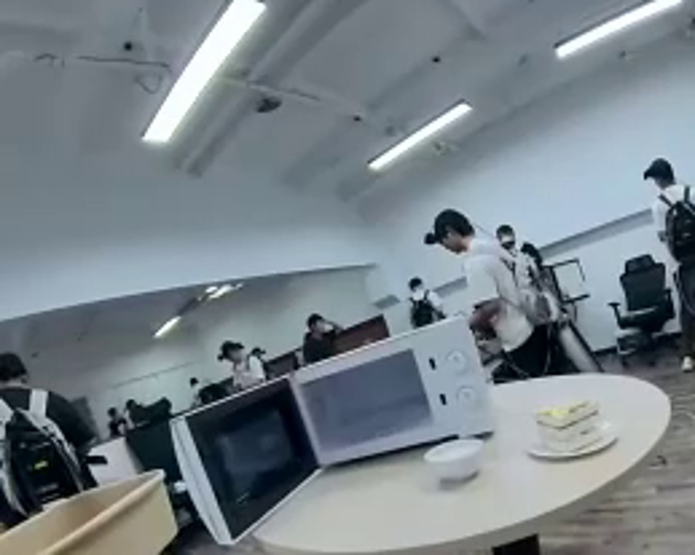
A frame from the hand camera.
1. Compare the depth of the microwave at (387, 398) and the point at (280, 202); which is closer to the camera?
The microwave at (387, 398), by the look of it.
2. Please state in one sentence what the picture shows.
The picture shows an open white microwave, a bowl and a plate of food on a round table in a bright room with several people in the background.
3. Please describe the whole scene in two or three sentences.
A white microwave with its door open stands on a round, light-coloured table, beside a small white bowl and a plate holding what looks like a slice of layered cake. Several people, some wearing caps and backpacks, stand in the room behind it, and a black office chair is near the wall on the right. The view is tilted, and long lights are mounted on the white ceiling.
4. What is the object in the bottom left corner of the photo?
It is a beige, open-topped bin.
